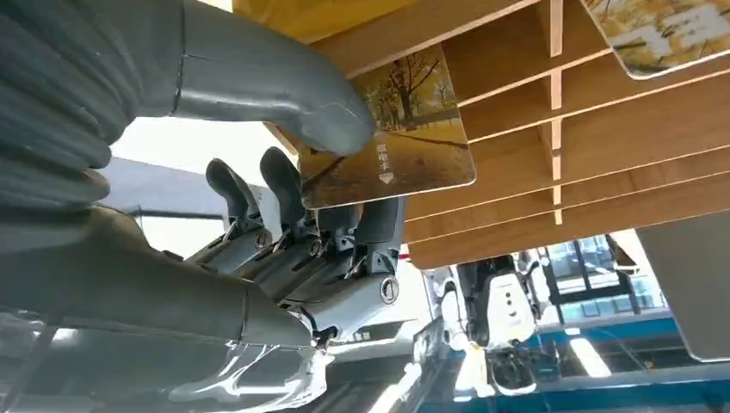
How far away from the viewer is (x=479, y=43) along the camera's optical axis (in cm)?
14.3

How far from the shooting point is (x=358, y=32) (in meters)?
0.13

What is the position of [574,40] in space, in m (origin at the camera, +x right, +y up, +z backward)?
(0.069, 0.056, -0.122)

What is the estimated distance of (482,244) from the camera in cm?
24.6

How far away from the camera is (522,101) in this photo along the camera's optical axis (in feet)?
0.51

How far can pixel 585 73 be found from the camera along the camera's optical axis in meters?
0.15

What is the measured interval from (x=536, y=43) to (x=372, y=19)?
59 mm

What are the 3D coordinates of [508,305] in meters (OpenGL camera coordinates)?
(0.766, -0.520, -1.994)

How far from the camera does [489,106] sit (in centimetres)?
16.0

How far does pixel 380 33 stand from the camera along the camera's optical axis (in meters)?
0.13

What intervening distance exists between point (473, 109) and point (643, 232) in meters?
0.21

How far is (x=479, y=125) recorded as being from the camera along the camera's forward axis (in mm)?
160

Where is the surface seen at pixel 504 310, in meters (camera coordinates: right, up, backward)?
(0.745, -0.542, -1.989)

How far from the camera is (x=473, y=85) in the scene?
0.14 m
